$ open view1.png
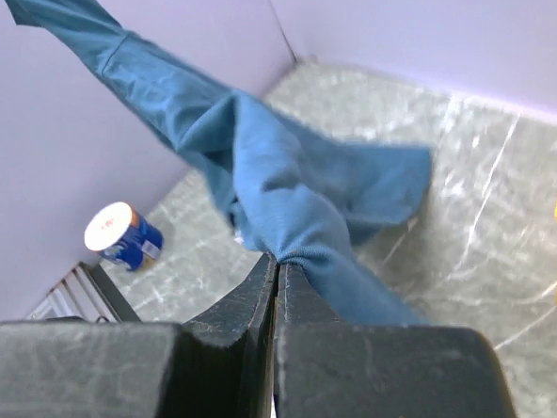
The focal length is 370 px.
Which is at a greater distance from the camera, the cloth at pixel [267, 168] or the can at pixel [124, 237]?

the can

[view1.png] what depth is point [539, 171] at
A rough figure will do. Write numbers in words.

fifty-six centimetres

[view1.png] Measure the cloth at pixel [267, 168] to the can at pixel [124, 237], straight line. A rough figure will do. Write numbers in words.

fifty-eight centimetres

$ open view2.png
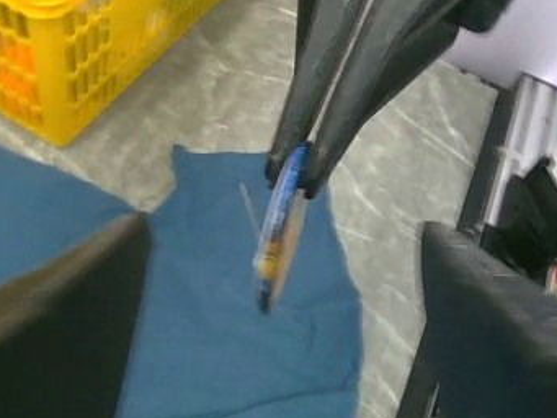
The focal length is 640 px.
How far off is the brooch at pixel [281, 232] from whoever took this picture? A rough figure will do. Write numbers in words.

fifteen centimetres

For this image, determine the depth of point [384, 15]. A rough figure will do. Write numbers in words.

fourteen centimetres

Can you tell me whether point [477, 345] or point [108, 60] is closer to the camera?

point [477, 345]

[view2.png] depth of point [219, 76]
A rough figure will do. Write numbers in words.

seventy-five centimetres

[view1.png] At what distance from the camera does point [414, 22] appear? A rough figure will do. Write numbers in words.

sixty-six centimetres

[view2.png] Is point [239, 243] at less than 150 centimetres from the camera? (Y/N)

Y

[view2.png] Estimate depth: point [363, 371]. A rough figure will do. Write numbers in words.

sixty centimetres

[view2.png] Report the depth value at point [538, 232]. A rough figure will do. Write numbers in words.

sixty-two centimetres

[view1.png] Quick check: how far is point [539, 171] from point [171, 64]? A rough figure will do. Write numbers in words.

fifty-seven centimetres

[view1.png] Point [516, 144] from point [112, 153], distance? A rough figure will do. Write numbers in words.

seventy-six centimetres

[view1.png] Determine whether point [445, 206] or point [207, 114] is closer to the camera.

point [207, 114]

